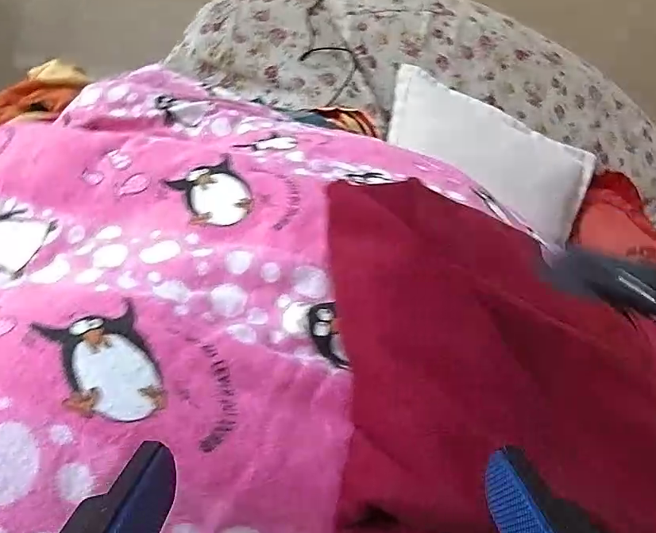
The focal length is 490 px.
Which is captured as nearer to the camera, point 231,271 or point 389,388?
point 389,388

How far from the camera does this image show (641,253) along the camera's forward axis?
2.774 ft

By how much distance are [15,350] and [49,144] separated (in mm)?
180

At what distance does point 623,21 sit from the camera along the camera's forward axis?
104.1 cm

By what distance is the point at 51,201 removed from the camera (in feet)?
0.79

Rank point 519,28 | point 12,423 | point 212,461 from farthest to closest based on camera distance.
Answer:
point 519,28 → point 212,461 → point 12,423

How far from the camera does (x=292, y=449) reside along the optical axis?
15.9 centimetres

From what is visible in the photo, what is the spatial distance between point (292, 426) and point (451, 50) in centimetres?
87.7

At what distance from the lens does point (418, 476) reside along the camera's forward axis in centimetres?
14.8

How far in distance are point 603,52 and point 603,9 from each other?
0.407ft

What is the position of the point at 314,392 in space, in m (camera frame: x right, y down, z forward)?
(-0.005, 0.049, 0.188)

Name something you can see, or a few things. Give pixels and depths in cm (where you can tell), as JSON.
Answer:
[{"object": "floral quilt", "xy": [454, 43], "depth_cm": 85.9}, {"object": "white pillow", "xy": [495, 162], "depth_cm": 78.4}, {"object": "pink penguin blanket", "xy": [58, 289], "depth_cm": 17.9}, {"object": "dark red garment", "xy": [495, 368]}]

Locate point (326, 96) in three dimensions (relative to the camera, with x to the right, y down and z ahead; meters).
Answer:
(-0.002, -0.303, 0.833)

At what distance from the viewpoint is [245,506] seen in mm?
133

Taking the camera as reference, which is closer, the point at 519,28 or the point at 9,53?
the point at 519,28

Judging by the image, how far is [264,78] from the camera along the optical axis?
833 mm

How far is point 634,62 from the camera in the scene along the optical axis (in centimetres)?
108.9

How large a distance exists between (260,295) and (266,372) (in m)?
0.05
